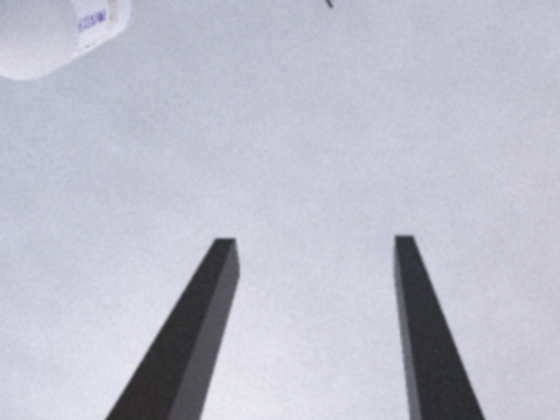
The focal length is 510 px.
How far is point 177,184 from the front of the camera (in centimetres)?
48.4

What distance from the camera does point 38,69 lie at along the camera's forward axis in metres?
0.314

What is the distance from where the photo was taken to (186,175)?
1.566 ft

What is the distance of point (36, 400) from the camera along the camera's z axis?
67.5cm

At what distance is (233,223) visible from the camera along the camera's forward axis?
0.500m

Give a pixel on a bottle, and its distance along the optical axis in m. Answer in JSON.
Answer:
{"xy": [26, 12], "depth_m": 0.289}

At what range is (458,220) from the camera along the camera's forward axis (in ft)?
1.524

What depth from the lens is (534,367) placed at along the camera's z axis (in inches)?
21.82

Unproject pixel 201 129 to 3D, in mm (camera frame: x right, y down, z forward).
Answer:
(-64, -70, 450)

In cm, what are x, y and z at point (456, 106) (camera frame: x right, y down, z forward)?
(14.8, -8.7, 40.6)

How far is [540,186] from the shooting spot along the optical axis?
434 mm
